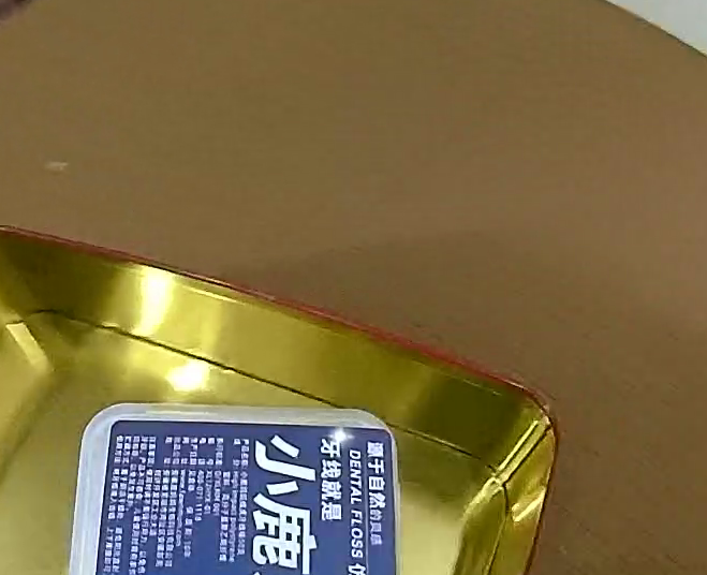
Estimate depth: pixel (103, 209). Tell me briefly.
Pixel (103, 209) sits about 11.0 inches away.
Which one is less deep in the scene, pixel (592, 44) or pixel (37, 148)? Tell me briefly.
That's pixel (37, 148).
How much extra distance from the camera does pixel (39, 80) have compared with pixel (704, 271)? Tell me briefly.
The gap is 2.2 inches.
Out of pixel (464, 285) and pixel (234, 438), which one is the farther away? Tell me briefly.
I think pixel (464, 285).
